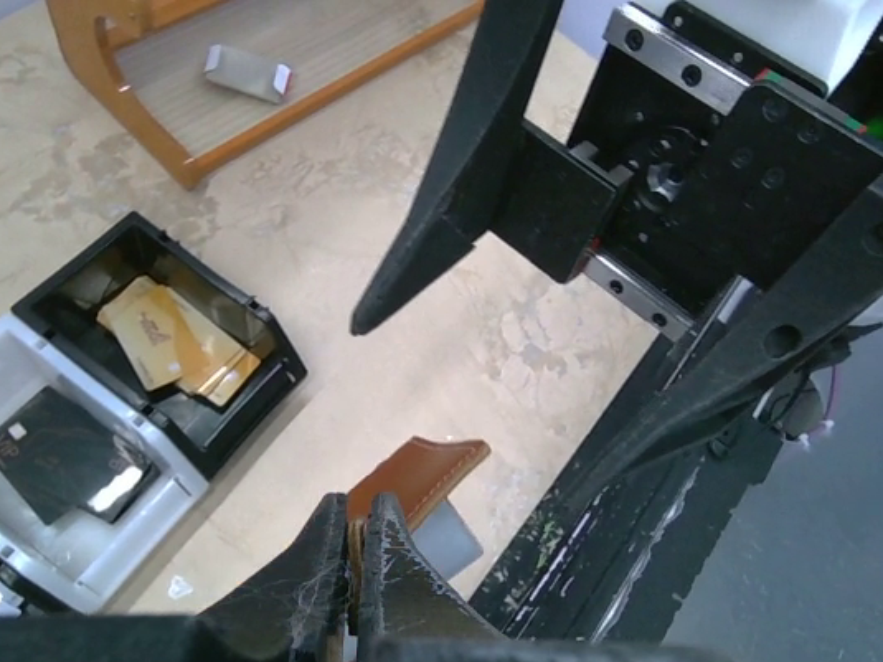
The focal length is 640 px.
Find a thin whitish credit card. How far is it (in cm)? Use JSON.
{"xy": [238, 70], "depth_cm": 64.4}
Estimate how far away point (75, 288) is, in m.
0.482
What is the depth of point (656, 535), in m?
0.573
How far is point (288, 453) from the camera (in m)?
0.535
